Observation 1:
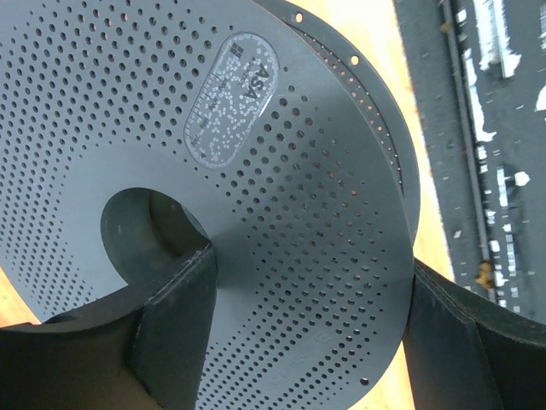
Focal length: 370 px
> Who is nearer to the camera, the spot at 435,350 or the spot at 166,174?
the spot at 435,350
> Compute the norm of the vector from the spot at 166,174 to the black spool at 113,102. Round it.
approximately 3 centimetres
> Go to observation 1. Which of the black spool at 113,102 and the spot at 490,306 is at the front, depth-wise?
the spot at 490,306
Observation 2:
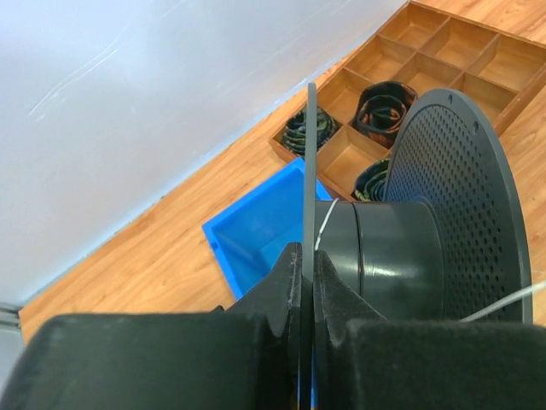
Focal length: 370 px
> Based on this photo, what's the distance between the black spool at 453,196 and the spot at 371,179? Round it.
approximately 33 centimetres
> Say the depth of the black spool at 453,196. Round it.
approximately 15 centimetres
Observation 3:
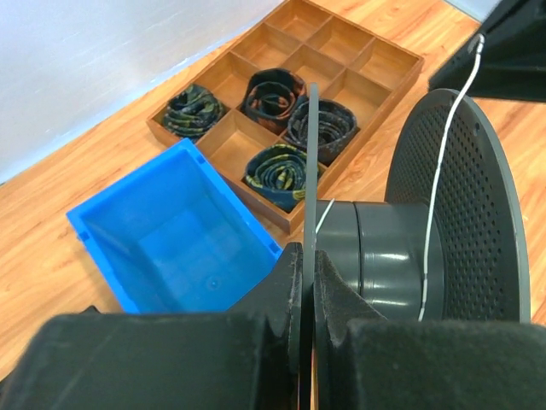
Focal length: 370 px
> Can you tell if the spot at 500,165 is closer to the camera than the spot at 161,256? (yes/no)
yes
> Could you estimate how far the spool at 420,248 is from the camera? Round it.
approximately 17 centimetres
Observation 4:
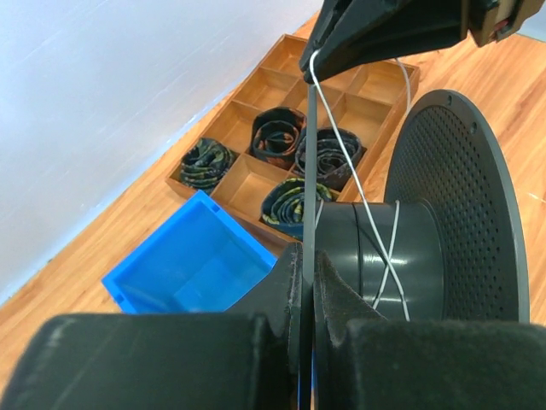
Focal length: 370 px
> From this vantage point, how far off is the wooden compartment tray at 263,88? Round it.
approximately 67 centimetres
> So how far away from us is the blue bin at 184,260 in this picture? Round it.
approximately 50 centimetres
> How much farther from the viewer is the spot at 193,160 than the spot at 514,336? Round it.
approximately 52 centimetres
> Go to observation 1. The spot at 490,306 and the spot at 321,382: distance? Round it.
approximately 7 centimetres
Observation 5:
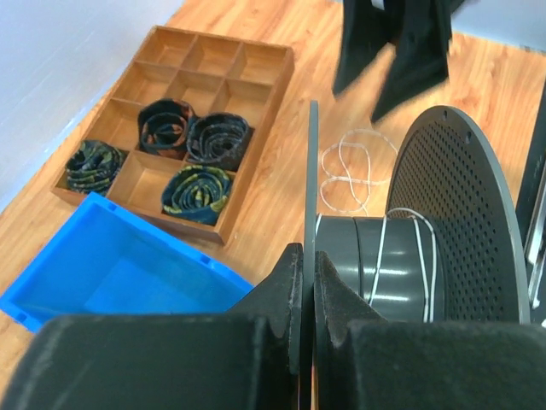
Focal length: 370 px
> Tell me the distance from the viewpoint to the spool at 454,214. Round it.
approximately 15 centimetres
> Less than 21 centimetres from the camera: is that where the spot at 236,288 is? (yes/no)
no
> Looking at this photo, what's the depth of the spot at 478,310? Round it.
approximately 12 centimetres
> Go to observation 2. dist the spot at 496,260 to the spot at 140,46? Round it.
approximately 52 centimetres
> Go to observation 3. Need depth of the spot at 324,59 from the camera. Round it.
approximately 58 centimetres
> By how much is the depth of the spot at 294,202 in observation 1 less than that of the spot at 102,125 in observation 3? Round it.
49 centimetres
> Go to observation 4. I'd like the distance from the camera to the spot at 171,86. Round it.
approximately 62 centimetres
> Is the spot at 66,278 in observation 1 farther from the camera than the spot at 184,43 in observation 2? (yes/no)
no
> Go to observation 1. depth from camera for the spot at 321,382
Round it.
approximately 13 centimetres
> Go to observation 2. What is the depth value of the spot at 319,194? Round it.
approximately 43 centimetres
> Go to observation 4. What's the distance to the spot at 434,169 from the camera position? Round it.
approximately 17 centimetres
